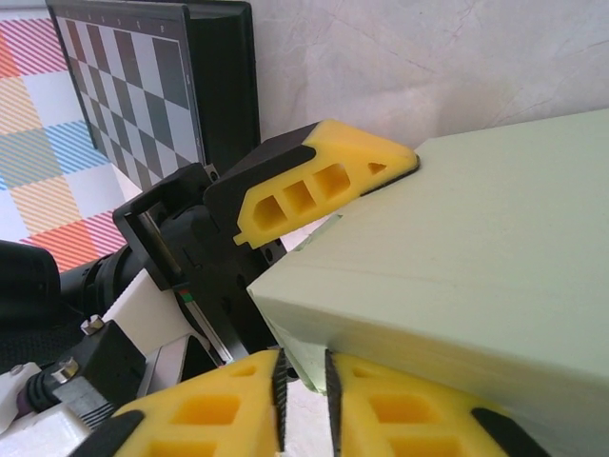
Which side of the fingers is the checkerboard @ [127, 61] on, and how far over (mm)?
Answer: 140 millimeters left.
wrist view, fingers at the checkerboard @ [127, 61], up or down?
Answer: Up.
if the hand moves 600 millimeters straight ahead, does it still fall short of the checkerboard @ [127, 61]
Answer: No.
